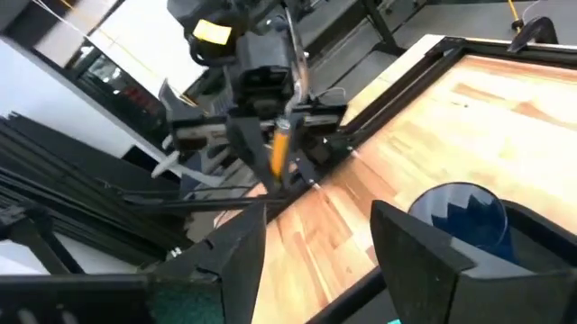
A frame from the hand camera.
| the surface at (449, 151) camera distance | 47 centimetres |
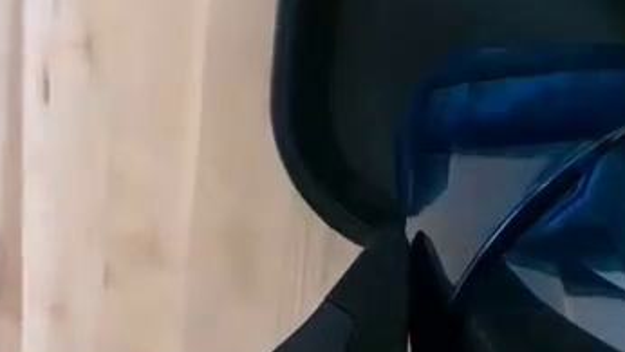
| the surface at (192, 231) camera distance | 29 centimetres |
